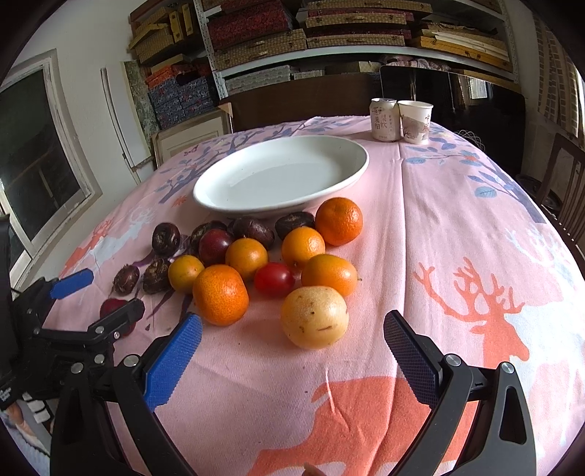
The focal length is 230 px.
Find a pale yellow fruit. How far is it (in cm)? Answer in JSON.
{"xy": [314, 316], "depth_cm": 12.2}
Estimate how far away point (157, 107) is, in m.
1.191
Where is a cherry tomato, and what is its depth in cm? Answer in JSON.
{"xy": [274, 279], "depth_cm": 16.9}
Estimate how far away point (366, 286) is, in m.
0.169
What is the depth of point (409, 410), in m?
0.093
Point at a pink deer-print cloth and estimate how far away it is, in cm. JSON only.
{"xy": [456, 256], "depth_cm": 16.5}
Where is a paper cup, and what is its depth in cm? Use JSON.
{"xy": [415, 121], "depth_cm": 33.6}
